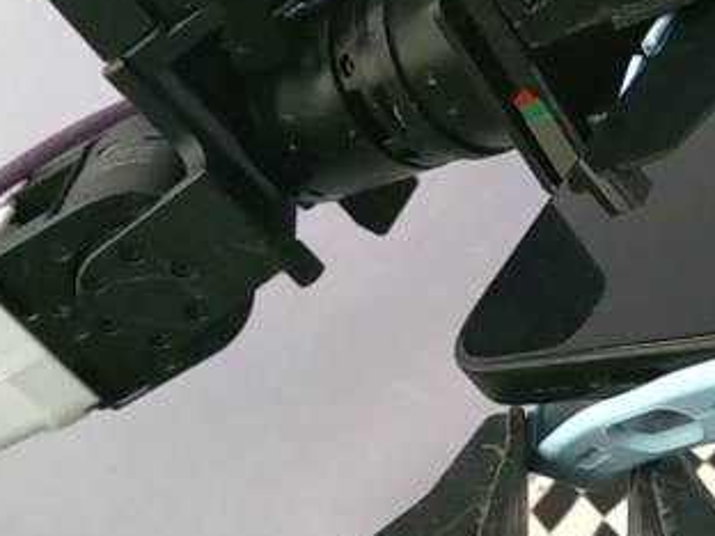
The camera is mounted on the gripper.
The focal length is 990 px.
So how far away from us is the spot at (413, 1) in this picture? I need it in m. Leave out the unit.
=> 0.245
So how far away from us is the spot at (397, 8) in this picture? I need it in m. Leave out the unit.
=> 0.250
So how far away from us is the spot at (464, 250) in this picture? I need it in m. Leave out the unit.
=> 0.725
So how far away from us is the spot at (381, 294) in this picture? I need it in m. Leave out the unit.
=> 0.729
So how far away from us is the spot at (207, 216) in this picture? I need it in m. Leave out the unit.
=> 0.279
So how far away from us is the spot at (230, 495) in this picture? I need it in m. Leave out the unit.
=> 0.769
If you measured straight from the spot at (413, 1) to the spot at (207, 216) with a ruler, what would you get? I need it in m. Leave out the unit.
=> 0.080
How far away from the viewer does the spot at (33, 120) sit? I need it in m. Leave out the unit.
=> 0.655
